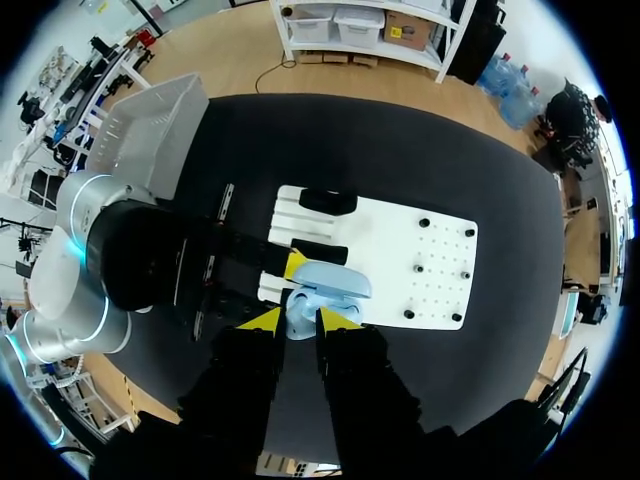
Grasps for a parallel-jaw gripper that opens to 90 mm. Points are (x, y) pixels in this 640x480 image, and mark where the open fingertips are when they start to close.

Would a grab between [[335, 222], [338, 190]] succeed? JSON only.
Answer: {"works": true}

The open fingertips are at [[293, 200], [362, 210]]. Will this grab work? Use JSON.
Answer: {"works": true}

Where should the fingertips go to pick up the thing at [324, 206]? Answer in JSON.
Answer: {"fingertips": [[323, 223], [331, 187]]}

